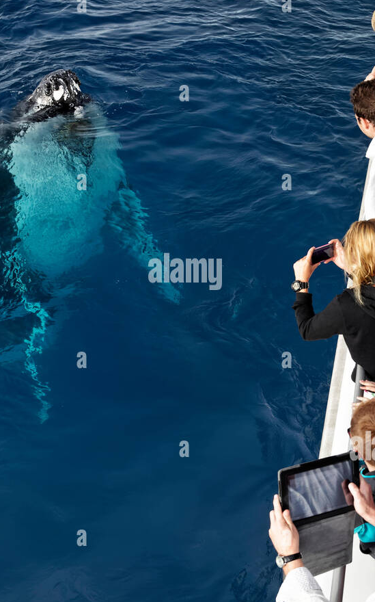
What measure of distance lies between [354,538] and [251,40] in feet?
41.9

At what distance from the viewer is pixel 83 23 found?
1685cm

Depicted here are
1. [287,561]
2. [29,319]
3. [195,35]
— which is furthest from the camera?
[195,35]

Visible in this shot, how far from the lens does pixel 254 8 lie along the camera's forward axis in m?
16.7

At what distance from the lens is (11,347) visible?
956 cm

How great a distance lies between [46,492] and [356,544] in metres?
4.13

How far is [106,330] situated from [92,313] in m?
0.36

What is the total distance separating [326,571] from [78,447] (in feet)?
14.7

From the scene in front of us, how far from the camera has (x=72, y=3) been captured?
17.7 metres

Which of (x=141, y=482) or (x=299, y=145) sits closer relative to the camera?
(x=141, y=482)

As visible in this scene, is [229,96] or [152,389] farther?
[229,96]

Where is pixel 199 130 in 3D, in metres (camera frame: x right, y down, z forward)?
(0.22, -3.12, 13.22)

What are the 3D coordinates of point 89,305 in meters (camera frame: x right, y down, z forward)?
(-1.37, 0.06, 10.07)

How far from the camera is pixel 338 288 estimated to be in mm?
10086

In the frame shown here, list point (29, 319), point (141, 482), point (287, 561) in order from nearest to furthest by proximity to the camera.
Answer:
1. point (287, 561)
2. point (141, 482)
3. point (29, 319)

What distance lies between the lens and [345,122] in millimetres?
13139

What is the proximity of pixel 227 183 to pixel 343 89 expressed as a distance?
12.1 ft

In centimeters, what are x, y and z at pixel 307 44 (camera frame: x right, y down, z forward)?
(255, -542, 1533)

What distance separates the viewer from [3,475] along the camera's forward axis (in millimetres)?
8282

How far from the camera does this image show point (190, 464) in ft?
27.2

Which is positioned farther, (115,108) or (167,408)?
(115,108)

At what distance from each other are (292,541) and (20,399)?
222 inches

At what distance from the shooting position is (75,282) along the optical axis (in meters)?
10.4
